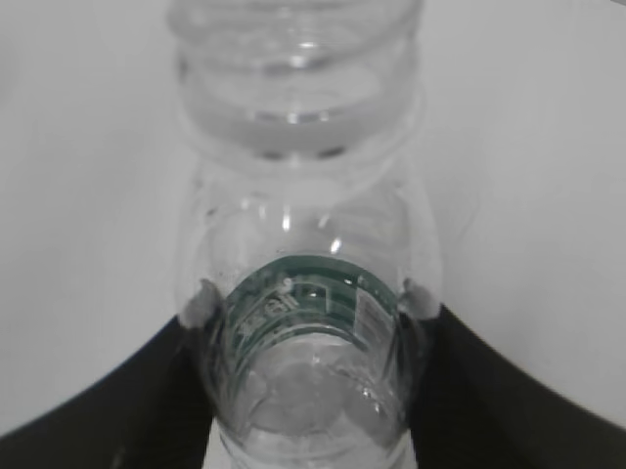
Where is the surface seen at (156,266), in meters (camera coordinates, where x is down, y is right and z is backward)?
(0.023, -0.075, -0.229)

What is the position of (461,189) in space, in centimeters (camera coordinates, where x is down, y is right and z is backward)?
(-1.5, 7.7, -25.5)

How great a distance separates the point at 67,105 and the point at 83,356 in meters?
0.141

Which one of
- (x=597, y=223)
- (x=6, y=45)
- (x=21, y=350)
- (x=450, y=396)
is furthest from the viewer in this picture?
(x=6, y=45)

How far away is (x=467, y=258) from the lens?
0.784 ft

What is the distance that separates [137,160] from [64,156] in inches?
1.50

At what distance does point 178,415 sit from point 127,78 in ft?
0.791

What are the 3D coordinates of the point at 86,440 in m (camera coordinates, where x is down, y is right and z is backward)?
(0.029, -0.030, -0.063)

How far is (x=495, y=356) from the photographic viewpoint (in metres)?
0.086

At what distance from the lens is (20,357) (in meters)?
0.210

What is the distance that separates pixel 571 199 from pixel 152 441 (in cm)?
24.7

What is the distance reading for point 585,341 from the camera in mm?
223

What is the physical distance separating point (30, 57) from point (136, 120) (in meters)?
0.079

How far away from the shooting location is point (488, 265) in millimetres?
238

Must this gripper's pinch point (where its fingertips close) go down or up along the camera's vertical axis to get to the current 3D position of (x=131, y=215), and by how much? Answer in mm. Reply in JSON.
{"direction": "up", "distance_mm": 26}

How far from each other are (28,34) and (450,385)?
0.315 m

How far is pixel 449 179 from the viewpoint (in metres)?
0.258

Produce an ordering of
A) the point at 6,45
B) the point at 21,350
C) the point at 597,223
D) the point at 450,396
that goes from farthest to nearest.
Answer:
the point at 6,45 → the point at 597,223 → the point at 21,350 → the point at 450,396

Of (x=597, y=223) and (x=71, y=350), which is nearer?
(x=71, y=350)

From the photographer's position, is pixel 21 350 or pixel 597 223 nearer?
pixel 21 350

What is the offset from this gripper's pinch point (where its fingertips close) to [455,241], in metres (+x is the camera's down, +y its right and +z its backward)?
(-0.013, 0.072, -0.122)

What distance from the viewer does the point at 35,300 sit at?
221 millimetres

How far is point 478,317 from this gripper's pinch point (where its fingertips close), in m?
0.133

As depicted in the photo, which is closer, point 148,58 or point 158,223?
point 158,223

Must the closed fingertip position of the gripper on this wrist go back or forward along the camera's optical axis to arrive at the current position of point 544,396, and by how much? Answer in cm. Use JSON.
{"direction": "back", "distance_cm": 4.7}

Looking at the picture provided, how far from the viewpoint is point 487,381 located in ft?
0.255

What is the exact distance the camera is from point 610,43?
30.7 cm
